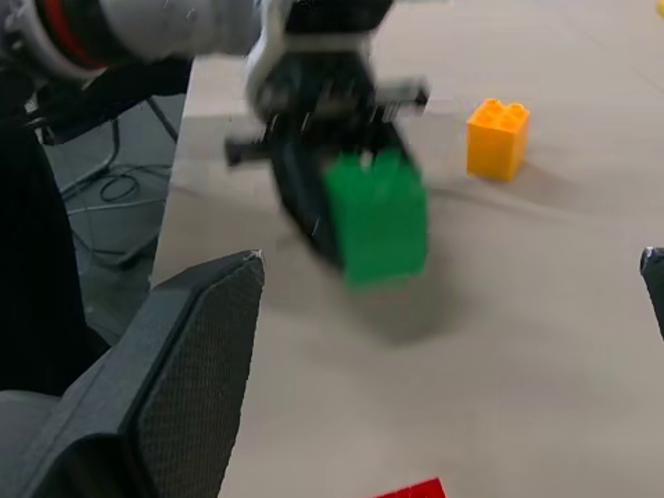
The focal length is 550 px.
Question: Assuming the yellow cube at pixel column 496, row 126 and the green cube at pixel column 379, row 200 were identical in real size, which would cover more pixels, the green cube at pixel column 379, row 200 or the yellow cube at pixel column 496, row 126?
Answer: the green cube

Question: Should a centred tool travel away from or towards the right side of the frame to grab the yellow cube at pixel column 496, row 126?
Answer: towards

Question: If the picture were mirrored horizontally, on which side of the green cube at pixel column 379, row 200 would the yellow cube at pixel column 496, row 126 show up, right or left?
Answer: left

